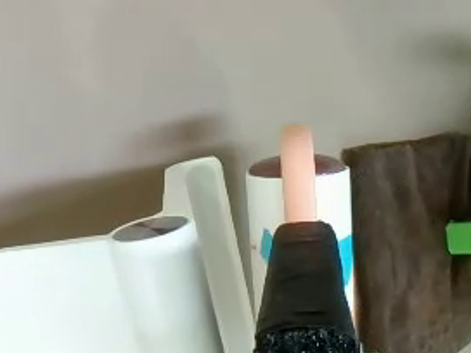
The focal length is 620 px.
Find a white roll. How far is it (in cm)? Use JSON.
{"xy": [158, 251], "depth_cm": 17.2}
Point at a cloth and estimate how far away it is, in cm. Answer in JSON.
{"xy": [423, 298], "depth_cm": 41.1}
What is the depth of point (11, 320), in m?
0.204
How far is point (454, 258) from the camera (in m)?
0.439
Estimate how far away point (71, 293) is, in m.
0.195
